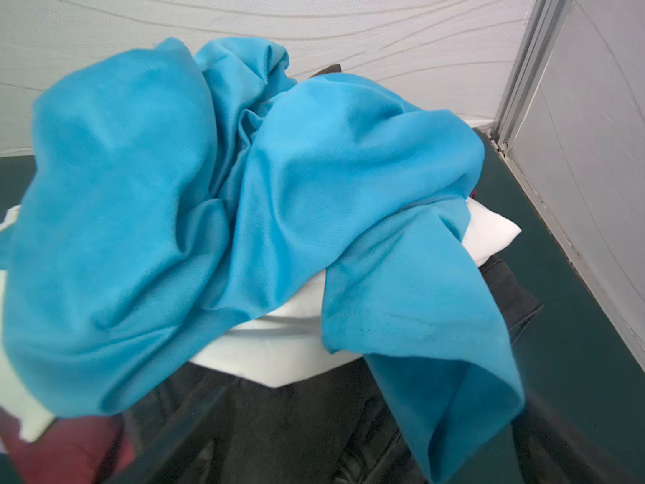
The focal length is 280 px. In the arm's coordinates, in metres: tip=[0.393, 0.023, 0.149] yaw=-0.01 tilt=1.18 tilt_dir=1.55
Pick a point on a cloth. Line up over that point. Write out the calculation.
Cloth: pixel (214, 173)
Where the gripper would land: (352, 446)
Gap right in the image ≈ -0.071 m
Gap up in the image ≈ 0.094 m
Image right, in the arm's axes = (cos(yaw), sin(yaw)) = (cos(-0.01), sin(-0.01)) = (1.000, -0.010)
Image up, in the arm's axes = (-sin(yaw), cos(yaw)) = (0.010, 1.000)
Move = gap right × image right + gap up × image up = -0.071 × (1.000, -0.010) + 0.094 × (0.010, 1.000) = (-0.070, 0.095) m
Target = tip + move = (0.393, 0.023) + (-0.070, 0.095) = (0.323, 0.118) m
Distance to move = √((-0.070)² + 0.095²) = 0.118 m
Lined up before moving (within 0.02 m)? 0.118 ≥ 0.02, so no
